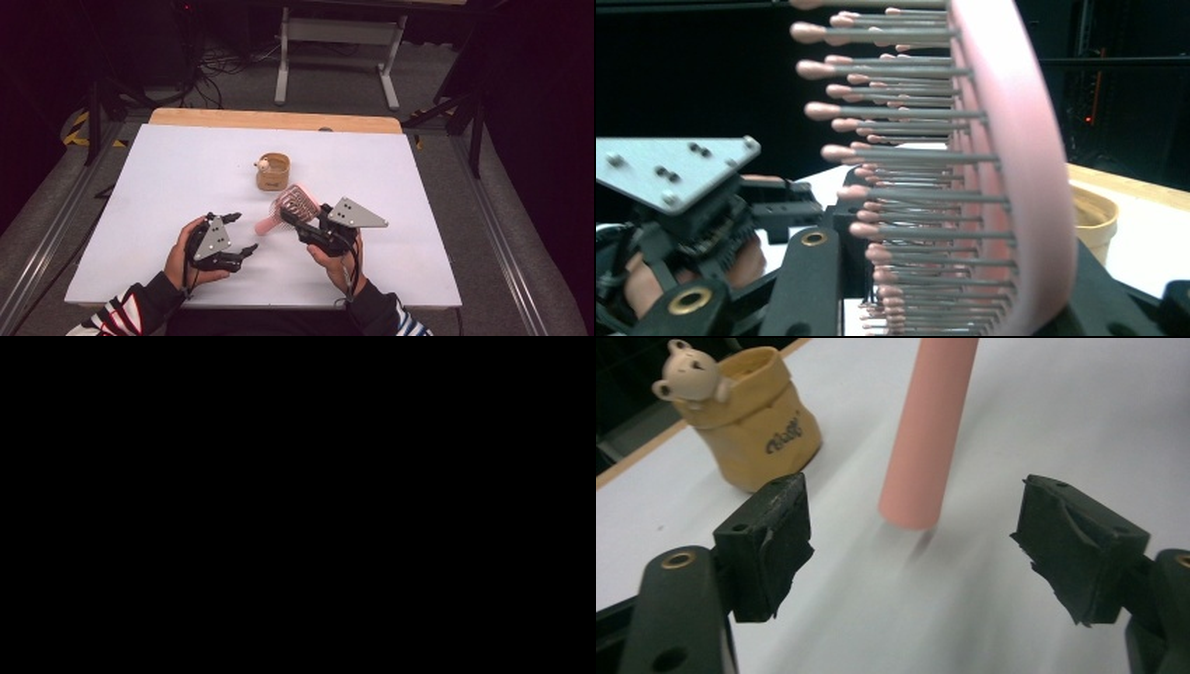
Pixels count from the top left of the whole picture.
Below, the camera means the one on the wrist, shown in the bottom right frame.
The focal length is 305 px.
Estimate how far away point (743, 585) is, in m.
0.076
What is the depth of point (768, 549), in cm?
7.8
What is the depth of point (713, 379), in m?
0.173
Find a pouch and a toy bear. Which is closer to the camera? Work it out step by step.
Pouch: pixel (761, 422), depth ≈ 20.1 cm
Toy bear: pixel (690, 374), depth ≈ 16.4 cm
Compare the depths: 16.4 < 20.1
Answer: toy bear
